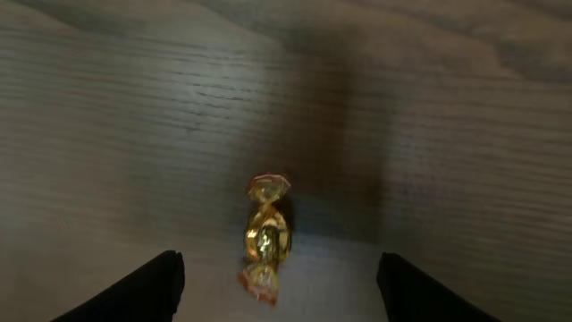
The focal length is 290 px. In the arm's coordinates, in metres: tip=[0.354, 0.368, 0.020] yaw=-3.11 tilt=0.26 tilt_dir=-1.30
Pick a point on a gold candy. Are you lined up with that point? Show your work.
Gold candy: pixel (266, 243)
Spot straight below the gripper: (288, 230)
Error right in the picture: about -0.008 m
Error up in the picture: about -0.005 m
Picture right, in the arm's axes = (cos(yaw), sin(yaw)) = (cos(-3.11), sin(-3.11)) = (-1.000, -0.032)
Picture up, in the arm's axes = (-sin(yaw), cos(yaw)) = (0.032, -1.000)
Move = error right * picture right + error up * picture up = -0.008 * (-1.000, -0.032) + (-0.005) * (0.032, -1.000) = (0.008, 0.005) m
New position = tip + move = (0.354, 0.368) + (0.008, 0.005) = (0.362, 0.373) m
Length of the move = sqrt(0.008^2 + 0.005^2) = 0.009 m
Lined up (within 0.02 m)? 0.009 < 0.02, so yes
